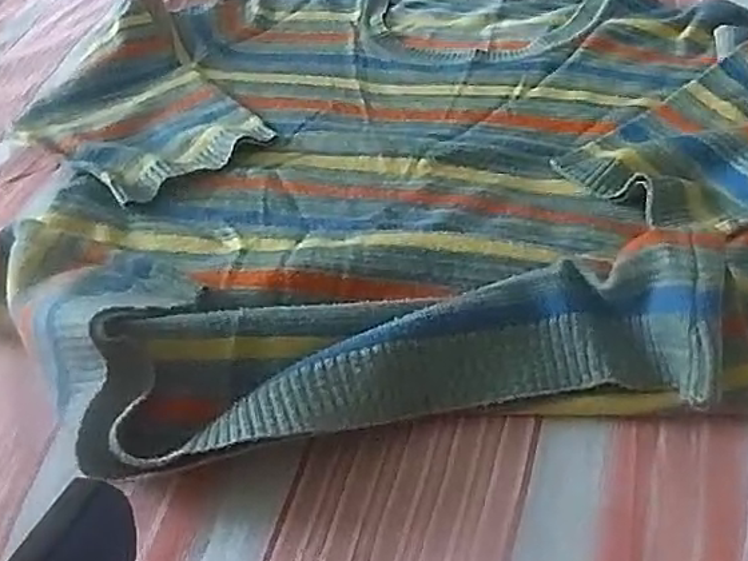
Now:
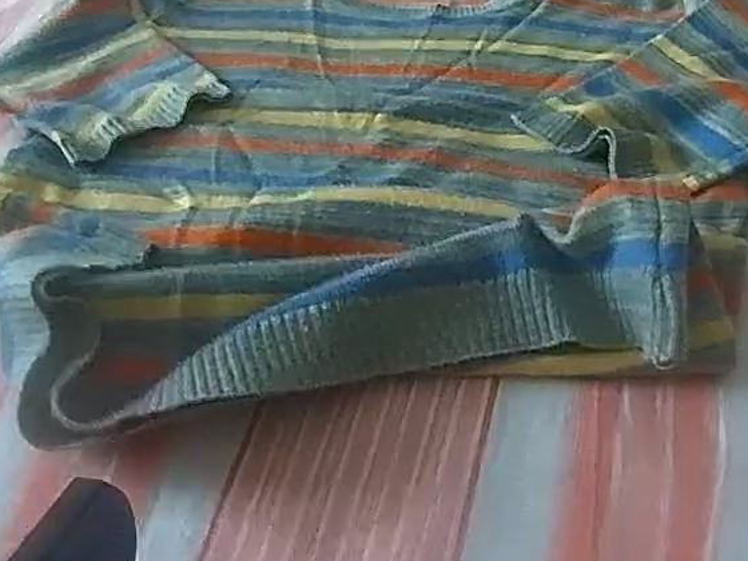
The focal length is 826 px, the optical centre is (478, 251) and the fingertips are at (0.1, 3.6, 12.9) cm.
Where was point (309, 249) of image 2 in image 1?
[357, 292]
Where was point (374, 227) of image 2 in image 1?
[420, 272]
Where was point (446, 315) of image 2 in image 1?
[489, 358]
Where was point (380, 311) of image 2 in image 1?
[427, 354]
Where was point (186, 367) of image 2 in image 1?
[241, 407]
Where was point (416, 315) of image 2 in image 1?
[461, 358]
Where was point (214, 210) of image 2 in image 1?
[263, 252]
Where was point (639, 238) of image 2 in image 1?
[675, 285]
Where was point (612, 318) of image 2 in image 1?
[650, 361]
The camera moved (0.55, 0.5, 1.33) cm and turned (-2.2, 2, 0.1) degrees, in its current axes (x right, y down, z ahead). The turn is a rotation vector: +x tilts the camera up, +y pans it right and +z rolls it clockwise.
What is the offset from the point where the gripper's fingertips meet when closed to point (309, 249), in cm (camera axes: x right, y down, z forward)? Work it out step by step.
Same point in image 1: (357, 292)
Lens distortion: too large to triangulate
Depth by eye ≈ 33.3 cm
Right of the camera = (x - centre x) · depth / focal length = (309 - 478) · 33.3 / 826 = -6.8 cm
Down from the camera = (y - centre y) · depth / focal length = (249 - 251) · 33.3 / 826 = -0.1 cm
From the fingertips = (right, down, depth) - fingertips = (-6.8, -0.1, 33.3) - (0.1, 3.6, 12.9) = (-6.9, -3.7, 20.4) cm
Would the fingertips close on that exact spot? no
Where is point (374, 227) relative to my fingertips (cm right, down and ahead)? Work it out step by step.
Same point in image 1: (420, 272)
Lens distortion: small
With the camera's turn undone = (420, 272) rotated by (2.2, -2, -0.1) degrees = (391, 240)
Shift in x = 391 - 374 = 17 px
Pixels from centre = 391 - 478 = -87 px
Depth = (focal length · move right - pixels from centre · move ahead) / shift = (826 · 0.55 - (-87) · 1.33) / 17 = (454.3 - (-115.71)) / 17 = 570.01 / 17 = 33.5 cm
Right of the camera = (x - centre x) · depth / focal length = (374 - 478) · 33.5 / 826 = -4.2 cm
Down from the camera = (y - centre y) · depth / focal length = (227 - 251) · 33.5 / 826 = -1.0 cm
From the fingertips = (right, down, depth) - fingertips = (-4.2, -1.0, 33.5) - (0.1, 3.6, 12.9) = (-4.3, -4.6, 20.6) cm
Would the fingertips close on that exact spot? no
